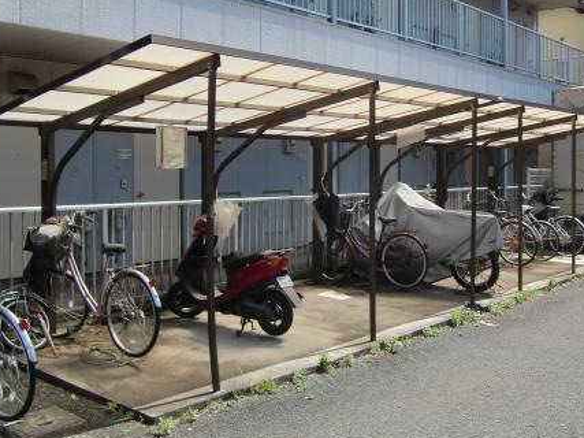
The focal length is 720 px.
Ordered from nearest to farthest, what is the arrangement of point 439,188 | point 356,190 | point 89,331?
point 89,331 < point 439,188 < point 356,190

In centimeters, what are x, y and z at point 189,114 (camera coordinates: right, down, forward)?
(-103, -105, 722)

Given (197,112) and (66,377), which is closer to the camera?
(66,377)

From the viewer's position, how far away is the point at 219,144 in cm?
1052

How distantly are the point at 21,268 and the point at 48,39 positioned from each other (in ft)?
7.84

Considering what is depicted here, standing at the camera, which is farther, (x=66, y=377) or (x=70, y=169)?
(x=70, y=169)

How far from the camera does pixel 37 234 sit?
5887mm

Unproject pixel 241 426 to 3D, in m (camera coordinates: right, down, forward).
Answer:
(-0.32, 1.31, 4.60)

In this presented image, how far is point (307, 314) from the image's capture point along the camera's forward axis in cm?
775

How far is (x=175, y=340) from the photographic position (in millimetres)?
6543

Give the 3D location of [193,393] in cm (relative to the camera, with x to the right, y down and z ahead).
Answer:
(-69, 121, 508)

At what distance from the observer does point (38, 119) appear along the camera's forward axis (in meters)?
6.67

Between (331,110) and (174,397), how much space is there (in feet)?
12.4

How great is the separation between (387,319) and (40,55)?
16.1 ft

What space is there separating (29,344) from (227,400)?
4.62 feet

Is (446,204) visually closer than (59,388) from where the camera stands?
No

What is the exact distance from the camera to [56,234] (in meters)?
5.92

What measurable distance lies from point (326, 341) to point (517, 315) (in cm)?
267

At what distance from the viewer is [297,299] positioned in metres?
6.77

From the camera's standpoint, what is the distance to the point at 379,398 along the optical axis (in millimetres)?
5136

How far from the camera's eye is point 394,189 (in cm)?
952

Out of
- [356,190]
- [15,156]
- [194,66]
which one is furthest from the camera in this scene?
[356,190]

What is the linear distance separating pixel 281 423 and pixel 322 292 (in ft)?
14.4
